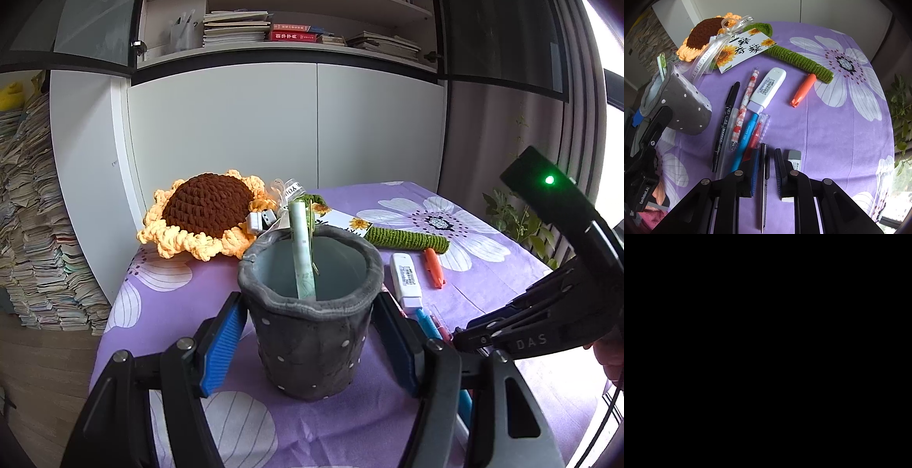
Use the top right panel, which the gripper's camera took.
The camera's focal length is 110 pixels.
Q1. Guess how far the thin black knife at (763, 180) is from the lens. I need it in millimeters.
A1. 115 mm

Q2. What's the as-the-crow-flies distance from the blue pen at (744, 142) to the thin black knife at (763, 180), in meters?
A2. 0.050 m

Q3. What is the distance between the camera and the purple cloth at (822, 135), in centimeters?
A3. 13.2 cm

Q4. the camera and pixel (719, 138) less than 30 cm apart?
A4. yep

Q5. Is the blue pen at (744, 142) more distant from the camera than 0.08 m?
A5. yep

